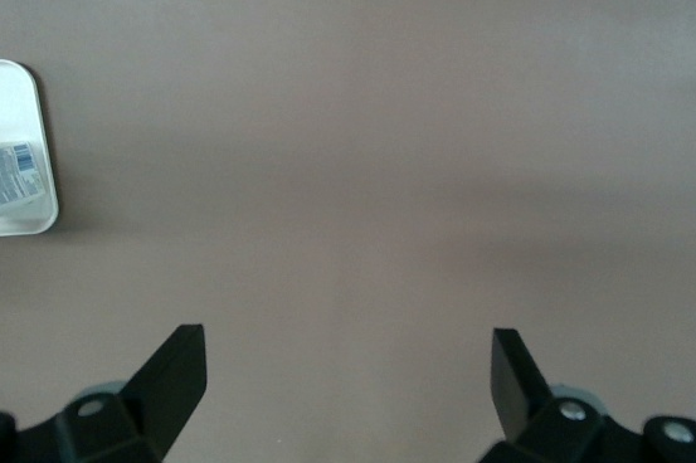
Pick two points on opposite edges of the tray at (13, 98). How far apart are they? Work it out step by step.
Real size: about 21.6 cm
Edge pixels: (19, 64), (19, 234)
Size in pixels = 234 - 64 = 170 px
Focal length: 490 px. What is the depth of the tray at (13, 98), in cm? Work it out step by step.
Distance from the camera = focal length * real size / size in pixels = 490 * 21.6 / 170 = 62.3 cm
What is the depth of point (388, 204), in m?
0.646
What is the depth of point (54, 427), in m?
0.102
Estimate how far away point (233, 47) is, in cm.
60.3
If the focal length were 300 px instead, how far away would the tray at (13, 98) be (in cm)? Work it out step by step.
Distance from the camera = focal length * real size / size in pixels = 300 * 21.6 / 170 = 38.1 cm
